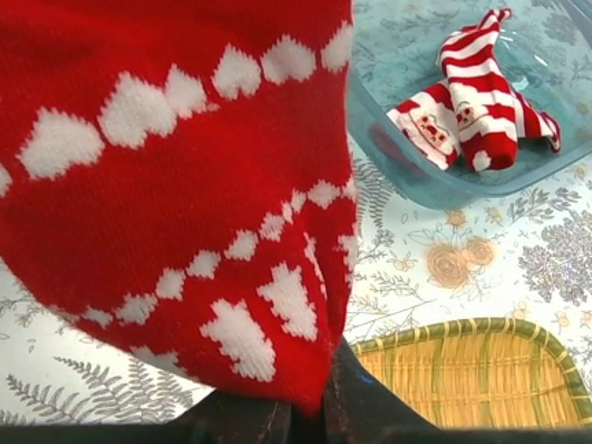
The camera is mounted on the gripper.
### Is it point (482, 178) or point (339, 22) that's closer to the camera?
Point (339, 22).

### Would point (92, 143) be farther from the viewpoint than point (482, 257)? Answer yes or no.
No.

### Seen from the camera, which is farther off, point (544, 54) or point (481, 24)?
Point (544, 54).

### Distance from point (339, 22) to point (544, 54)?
69.2 cm.

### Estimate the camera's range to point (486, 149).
48.9 cm.

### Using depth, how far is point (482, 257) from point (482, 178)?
9.0 cm.

